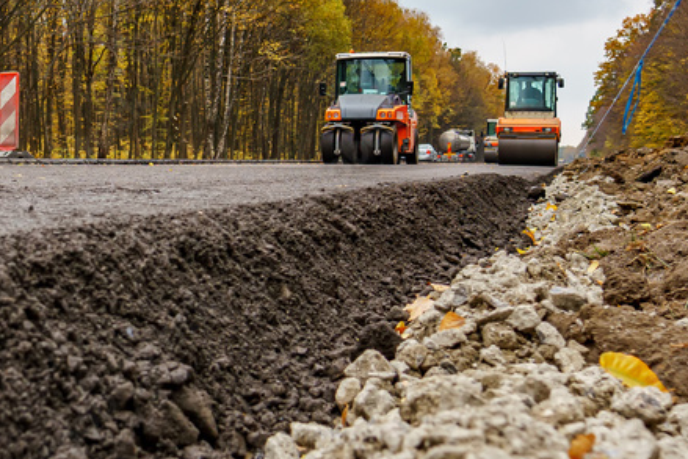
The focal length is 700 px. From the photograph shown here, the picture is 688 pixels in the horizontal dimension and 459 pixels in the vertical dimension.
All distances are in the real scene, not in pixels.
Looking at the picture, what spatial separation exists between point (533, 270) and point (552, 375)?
1.83 metres

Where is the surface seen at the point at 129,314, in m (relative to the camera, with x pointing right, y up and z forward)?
(-0.68, -0.27, 2.15)

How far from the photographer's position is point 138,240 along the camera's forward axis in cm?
249

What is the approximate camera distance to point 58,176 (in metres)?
5.81

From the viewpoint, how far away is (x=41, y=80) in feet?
87.7

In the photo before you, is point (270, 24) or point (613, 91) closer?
point (270, 24)

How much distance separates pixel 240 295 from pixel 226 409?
65 centimetres

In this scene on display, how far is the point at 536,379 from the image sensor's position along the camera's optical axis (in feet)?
7.56

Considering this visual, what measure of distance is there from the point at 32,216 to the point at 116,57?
20.3 meters

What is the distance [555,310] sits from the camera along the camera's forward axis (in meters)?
3.22

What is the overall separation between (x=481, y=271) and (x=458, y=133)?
44.7m

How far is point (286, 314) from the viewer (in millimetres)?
2942

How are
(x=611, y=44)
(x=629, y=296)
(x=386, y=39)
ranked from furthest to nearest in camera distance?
(x=611, y=44), (x=386, y=39), (x=629, y=296)

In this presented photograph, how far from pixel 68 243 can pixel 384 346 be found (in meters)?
1.27

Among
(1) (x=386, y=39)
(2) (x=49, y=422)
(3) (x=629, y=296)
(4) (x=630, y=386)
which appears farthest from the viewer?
(1) (x=386, y=39)

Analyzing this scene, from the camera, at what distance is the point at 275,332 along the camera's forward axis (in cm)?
276

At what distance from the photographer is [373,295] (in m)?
3.72

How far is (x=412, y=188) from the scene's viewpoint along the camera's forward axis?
630cm

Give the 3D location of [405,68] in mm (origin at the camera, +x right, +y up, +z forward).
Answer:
(1494, 4371, 19225)

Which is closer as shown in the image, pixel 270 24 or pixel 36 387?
pixel 36 387

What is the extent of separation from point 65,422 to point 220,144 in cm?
2390

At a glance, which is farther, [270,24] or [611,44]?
[611,44]

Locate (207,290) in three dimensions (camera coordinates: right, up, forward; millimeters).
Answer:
(-525, -227, 2615)
